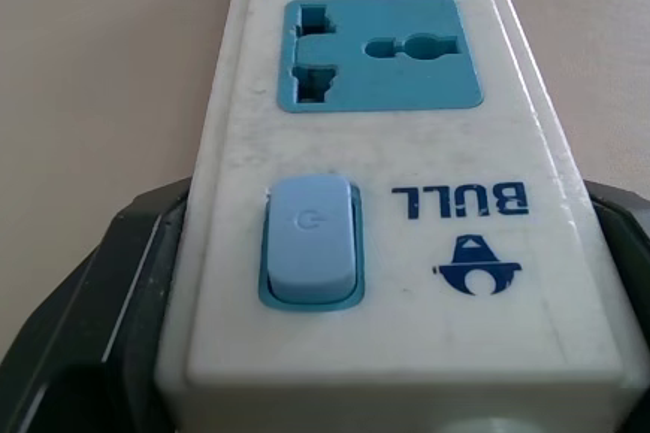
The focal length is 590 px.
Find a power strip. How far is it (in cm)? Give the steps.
Location: (387, 90)
Edges: (179, 247), (550, 105)
Size in the image = sqrt((550 - 179)^2 + (247 - 105)^2) = 397 px
Real size: about 5.8 cm
Depth = focal length * real size / size in the image = 590 * 5.8 / 397 = 8.6 cm
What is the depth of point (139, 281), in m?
0.07
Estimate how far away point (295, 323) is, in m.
0.07
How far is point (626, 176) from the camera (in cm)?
12.4
